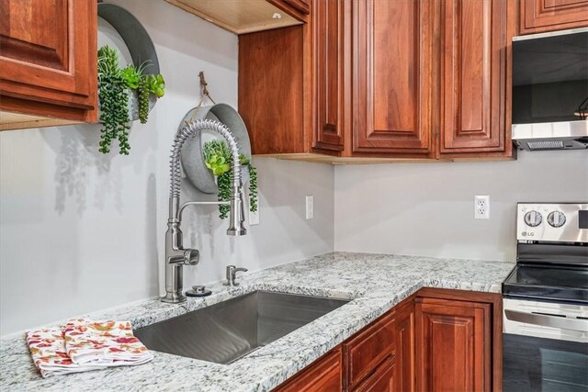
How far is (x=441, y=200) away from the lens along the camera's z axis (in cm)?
242

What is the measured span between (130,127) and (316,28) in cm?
87

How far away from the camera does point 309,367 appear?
1111 mm

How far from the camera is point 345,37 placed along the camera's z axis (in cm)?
206

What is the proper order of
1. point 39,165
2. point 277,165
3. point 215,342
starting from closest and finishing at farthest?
1. point 39,165
2. point 215,342
3. point 277,165

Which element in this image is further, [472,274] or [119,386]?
[472,274]

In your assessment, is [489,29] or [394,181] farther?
[394,181]

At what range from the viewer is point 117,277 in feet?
4.53

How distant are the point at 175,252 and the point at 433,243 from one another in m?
1.46

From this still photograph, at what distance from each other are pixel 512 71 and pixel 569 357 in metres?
1.09

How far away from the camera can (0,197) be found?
1085 millimetres

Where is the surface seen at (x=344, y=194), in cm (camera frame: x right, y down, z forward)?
(28, -1, 265)

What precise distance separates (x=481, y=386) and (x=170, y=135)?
1446 millimetres

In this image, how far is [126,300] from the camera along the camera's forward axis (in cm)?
141

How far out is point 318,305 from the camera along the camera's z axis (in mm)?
1661

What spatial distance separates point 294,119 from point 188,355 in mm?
913

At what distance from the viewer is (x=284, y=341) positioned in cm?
112

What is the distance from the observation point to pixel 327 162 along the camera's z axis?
256 cm

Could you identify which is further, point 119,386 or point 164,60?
point 164,60

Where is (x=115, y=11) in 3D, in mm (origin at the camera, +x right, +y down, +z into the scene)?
(-484, -500, 1310)

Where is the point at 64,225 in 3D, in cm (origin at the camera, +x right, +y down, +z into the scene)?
(-58, 7, 123)

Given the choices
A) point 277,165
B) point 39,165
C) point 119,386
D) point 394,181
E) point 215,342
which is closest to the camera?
point 119,386

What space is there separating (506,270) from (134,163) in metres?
1.56
